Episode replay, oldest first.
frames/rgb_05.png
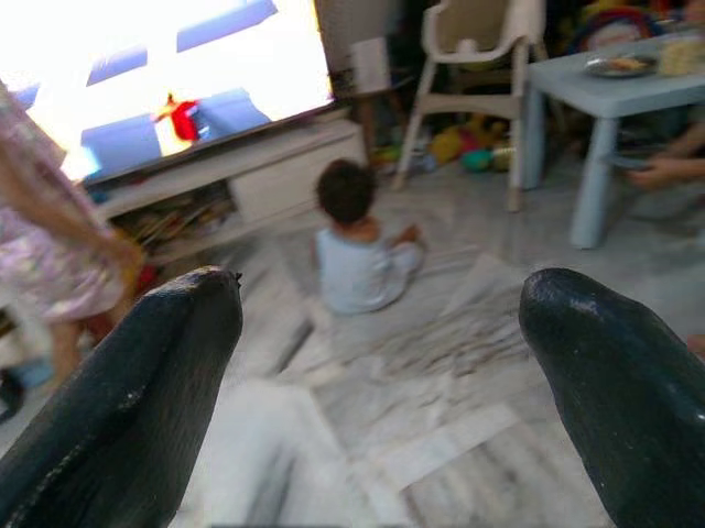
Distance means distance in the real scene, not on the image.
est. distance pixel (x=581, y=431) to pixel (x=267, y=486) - 96.5cm
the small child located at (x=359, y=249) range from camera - 114.0cm
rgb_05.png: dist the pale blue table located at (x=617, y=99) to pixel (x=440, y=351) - 76.1cm
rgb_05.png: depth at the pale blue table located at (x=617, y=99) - 110.1cm
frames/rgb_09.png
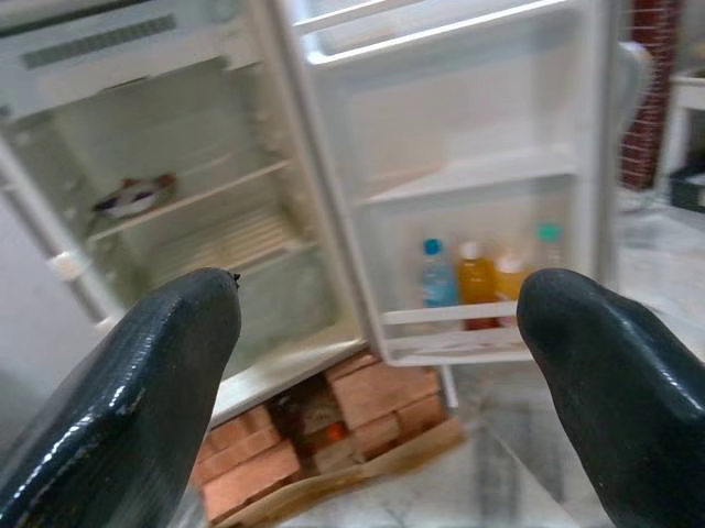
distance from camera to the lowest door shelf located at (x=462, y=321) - 79.7cm
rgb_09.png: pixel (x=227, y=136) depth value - 81.8cm
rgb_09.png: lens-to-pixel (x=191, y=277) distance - 8.5cm
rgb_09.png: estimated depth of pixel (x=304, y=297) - 82.5cm
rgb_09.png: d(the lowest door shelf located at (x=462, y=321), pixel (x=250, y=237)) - 41.9cm
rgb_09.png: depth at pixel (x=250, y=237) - 84.8cm
